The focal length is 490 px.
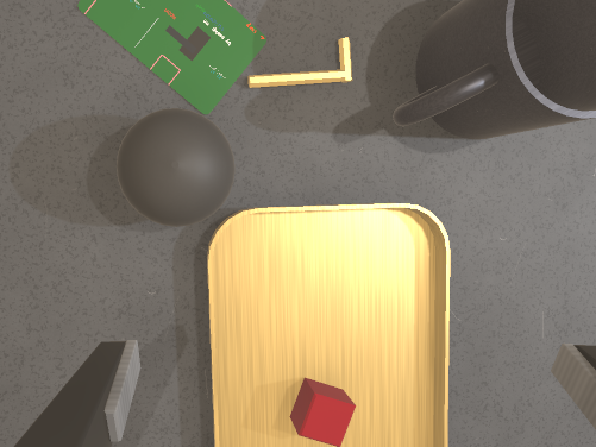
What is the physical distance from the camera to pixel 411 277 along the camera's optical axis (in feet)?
0.962

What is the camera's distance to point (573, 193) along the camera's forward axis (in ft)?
1.040

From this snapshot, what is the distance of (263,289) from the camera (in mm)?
274

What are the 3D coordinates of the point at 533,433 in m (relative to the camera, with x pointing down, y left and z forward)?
(0.135, -0.149, 0.321)

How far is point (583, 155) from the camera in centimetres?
31.7

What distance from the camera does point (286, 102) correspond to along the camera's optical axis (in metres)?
0.274

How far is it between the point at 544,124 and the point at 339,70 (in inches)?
4.11

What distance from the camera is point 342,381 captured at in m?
0.287

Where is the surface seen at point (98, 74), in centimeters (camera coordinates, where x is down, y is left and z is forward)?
(-7.8, 10.5, 25.0)

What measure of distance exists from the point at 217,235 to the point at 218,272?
0.98 inches

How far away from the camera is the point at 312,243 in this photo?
27.8 centimetres

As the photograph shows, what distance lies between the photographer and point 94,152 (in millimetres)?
252
